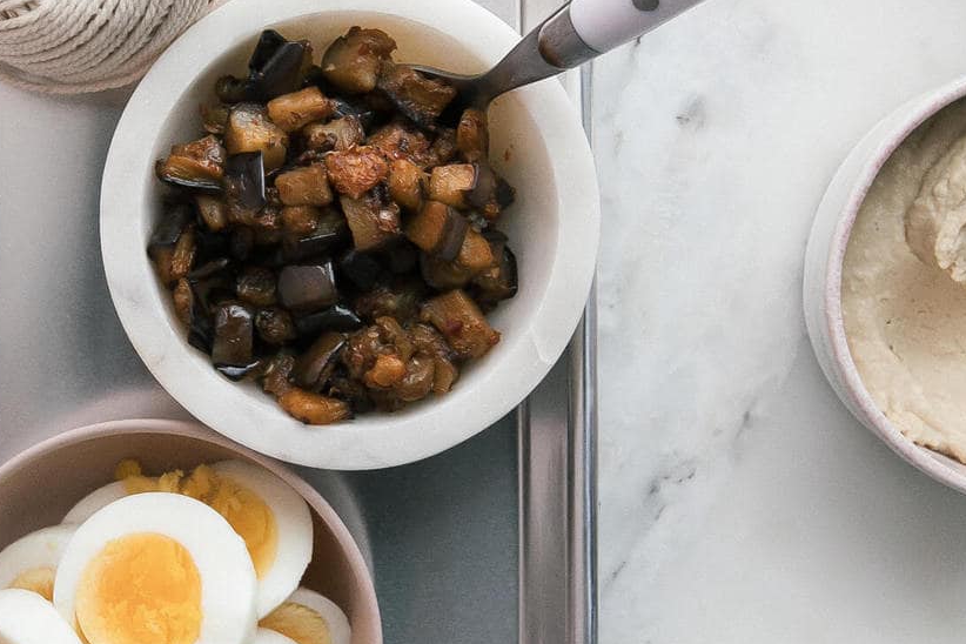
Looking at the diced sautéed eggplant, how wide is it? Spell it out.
Ten centimetres

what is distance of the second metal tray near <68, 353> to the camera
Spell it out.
Seventy-two centimetres

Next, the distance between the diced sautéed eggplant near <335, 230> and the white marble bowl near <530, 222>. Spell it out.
Six centimetres

